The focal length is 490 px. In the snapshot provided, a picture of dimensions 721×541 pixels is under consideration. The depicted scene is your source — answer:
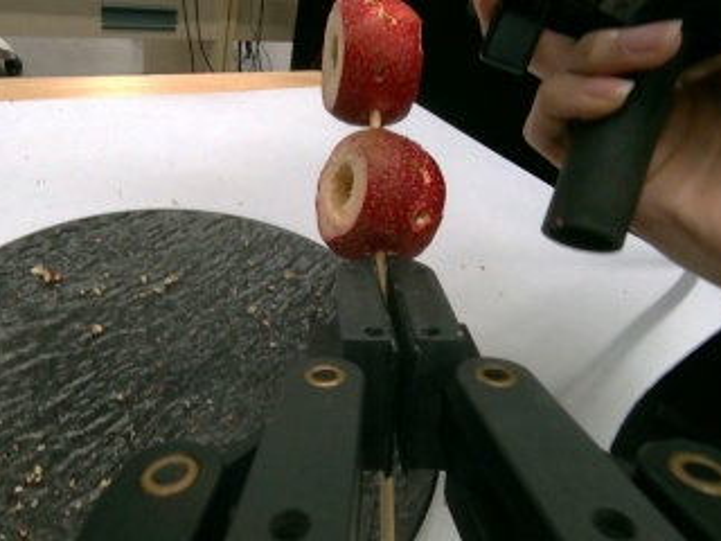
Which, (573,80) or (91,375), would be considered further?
(91,375)

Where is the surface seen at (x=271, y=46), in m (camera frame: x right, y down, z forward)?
(-0.308, -0.772, 1.663)

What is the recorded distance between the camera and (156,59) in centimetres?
169.7

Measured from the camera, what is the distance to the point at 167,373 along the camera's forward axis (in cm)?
19.9

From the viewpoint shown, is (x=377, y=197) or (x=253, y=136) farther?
(x=253, y=136)

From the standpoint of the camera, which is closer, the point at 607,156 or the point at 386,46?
the point at 386,46

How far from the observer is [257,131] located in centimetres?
41.7

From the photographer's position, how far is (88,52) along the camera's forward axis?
5.787 feet

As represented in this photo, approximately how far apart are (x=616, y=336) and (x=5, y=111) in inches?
17.62

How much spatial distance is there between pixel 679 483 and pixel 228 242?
234mm

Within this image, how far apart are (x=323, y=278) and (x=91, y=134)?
22.1 centimetres

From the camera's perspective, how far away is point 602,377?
0.285m

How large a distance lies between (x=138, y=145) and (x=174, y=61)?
5.024 ft

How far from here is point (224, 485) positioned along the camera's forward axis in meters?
0.058

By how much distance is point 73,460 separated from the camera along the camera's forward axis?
6.29 inches

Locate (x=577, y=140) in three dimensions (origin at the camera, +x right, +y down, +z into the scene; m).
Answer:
(0.067, -0.040, 0.156)

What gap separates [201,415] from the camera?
18.8cm
